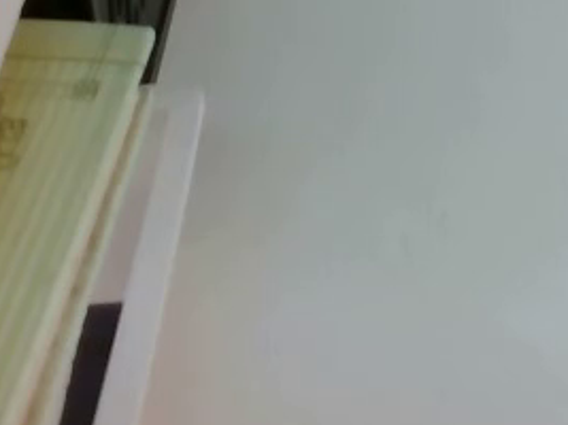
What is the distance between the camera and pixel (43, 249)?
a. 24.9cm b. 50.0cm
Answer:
a. 24.9cm
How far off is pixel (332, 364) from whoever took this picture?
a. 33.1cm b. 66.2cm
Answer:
a. 33.1cm
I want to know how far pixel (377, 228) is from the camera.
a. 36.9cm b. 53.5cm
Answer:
a. 36.9cm
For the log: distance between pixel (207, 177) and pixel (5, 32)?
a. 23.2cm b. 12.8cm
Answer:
b. 12.8cm
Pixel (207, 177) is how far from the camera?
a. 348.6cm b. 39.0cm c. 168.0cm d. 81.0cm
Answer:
b. 39.0cm
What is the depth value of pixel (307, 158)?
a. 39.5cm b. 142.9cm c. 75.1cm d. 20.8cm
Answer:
a. 39.5cm
